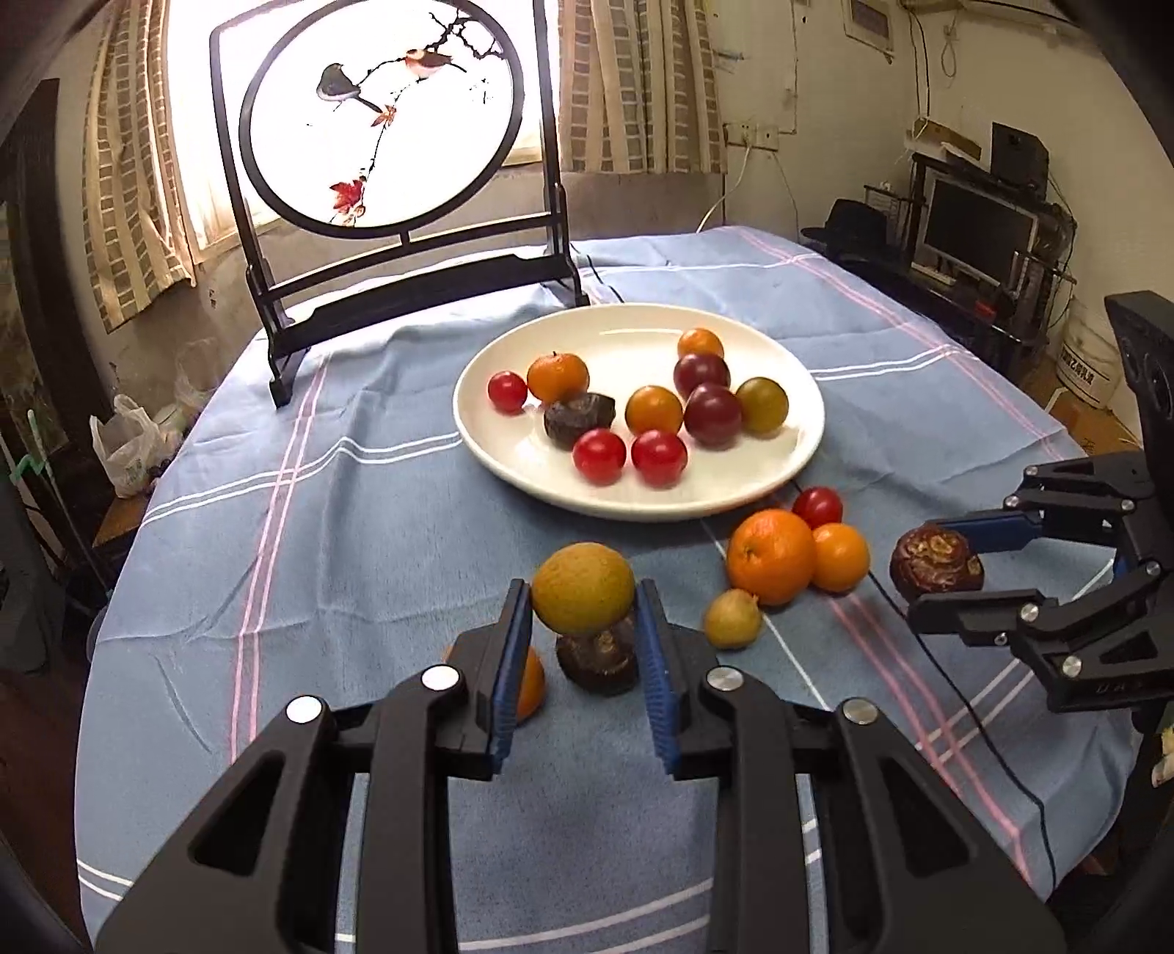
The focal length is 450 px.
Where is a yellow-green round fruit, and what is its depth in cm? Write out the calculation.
Location: (585, 588)
Opposite edges: (566, 548), (599, 631)
Apparent size = √((599 − 566)² + (631 − 548)²) = 89 px
Physical size ≈ 2.3 cm
Depth = focal length × physical size / apparent size = 450 × 2.3 / 89 = 11.6 cm
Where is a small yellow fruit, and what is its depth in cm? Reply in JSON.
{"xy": [731, 624], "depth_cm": 17.7}
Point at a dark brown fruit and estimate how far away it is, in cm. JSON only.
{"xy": [931, 558], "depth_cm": 12.8}
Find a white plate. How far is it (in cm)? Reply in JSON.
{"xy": [625, 346], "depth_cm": 37.7}
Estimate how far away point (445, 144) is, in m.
0.352
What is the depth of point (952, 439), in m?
0.281
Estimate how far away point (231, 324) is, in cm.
89.6
